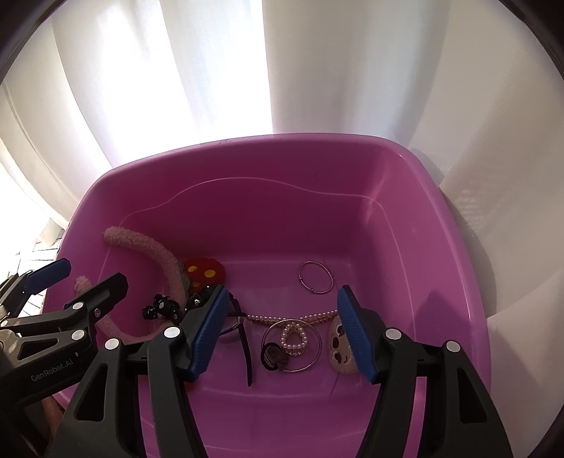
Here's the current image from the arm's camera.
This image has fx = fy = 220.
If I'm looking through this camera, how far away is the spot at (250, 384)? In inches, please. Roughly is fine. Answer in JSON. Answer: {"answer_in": 9}
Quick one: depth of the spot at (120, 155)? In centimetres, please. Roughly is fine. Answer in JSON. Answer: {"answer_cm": 21}
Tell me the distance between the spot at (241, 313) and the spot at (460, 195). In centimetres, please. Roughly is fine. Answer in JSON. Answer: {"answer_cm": 27}
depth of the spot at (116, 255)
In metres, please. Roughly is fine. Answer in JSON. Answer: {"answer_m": 0.21}
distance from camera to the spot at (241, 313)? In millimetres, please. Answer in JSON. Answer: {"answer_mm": 269}
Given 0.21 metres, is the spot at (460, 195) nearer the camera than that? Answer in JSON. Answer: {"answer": true}
